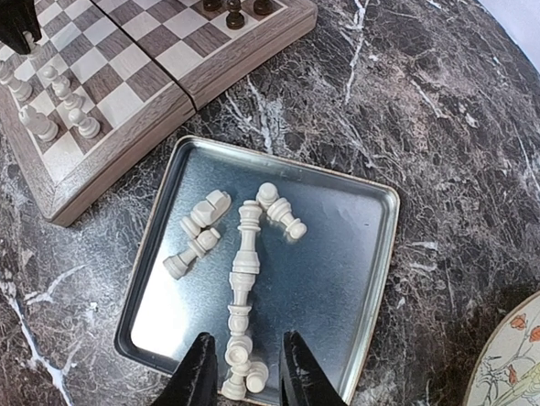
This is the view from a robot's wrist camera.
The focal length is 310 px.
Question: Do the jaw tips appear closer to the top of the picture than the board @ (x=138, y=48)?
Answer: No.

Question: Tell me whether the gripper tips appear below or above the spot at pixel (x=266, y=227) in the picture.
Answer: The gripper tips appear below the spot at pixel (x=266, y=227) in the picture.

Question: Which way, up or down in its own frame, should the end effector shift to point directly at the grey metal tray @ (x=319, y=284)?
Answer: Move the gripper down.

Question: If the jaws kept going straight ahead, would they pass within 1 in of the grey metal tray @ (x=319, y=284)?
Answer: No

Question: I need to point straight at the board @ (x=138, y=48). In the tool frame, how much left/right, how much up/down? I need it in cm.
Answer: It's 9.3 cm to the left and 9.0 cm up in the gripper's frame.

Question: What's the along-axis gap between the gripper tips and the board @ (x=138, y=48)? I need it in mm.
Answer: 203 mm ahead.

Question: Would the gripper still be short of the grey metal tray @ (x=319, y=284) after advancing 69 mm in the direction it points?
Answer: Yes

